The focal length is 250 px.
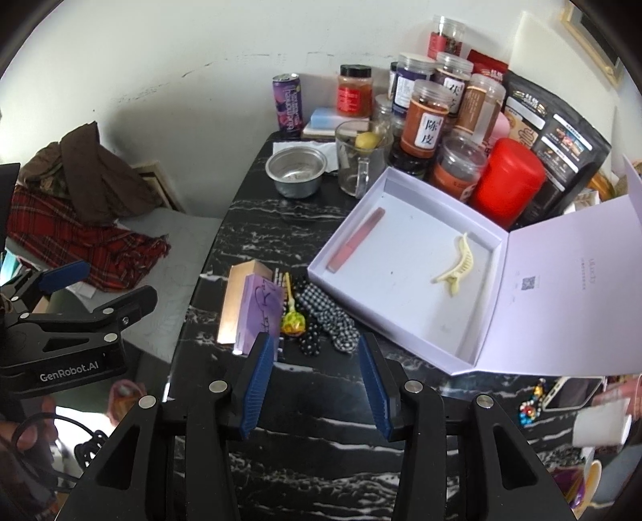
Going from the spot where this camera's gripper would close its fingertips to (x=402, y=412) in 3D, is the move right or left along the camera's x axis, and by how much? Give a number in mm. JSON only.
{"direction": "right", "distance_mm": 27}

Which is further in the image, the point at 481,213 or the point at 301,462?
the point at 481,213

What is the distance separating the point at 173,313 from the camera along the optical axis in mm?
611

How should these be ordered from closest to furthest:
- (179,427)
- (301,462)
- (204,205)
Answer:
(179,427), (301,462), (204,205)

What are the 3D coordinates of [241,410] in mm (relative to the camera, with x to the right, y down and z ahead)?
(-24, 43, 67)

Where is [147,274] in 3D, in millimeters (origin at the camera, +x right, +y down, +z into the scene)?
(-549, 5, 667)

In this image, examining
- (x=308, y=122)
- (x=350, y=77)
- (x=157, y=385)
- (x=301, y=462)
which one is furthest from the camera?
(x=157, y=385)

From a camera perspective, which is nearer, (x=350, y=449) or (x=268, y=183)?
(x=350, y=449)

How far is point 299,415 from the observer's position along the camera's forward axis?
253mm

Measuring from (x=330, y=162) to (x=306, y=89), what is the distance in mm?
198

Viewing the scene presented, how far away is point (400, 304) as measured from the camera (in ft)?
1.005

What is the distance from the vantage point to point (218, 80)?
40.6 centimetres

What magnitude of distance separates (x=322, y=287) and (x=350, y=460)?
21.3 centimetres

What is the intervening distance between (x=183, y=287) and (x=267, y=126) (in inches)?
19.56

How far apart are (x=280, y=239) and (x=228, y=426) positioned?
0.320m

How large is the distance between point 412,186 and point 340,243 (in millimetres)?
157

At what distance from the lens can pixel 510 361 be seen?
17.5cm

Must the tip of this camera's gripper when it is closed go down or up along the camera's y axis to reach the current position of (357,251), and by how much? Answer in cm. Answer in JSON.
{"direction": "up", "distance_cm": 6.7}

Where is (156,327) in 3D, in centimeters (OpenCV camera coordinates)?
(-45.7, 15.6, 58.9)

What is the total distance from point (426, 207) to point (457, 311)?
17.4cm

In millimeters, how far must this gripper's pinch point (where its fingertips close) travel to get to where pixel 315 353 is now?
158

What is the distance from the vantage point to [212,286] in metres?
0.332

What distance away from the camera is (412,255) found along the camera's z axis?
33.8 cm

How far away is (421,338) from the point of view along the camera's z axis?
234 mm

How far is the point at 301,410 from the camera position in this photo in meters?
0.255

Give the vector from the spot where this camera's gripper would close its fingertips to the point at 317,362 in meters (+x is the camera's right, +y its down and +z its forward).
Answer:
(0.000, 0.070, 0.152)

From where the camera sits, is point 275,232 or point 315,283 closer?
point 315,283
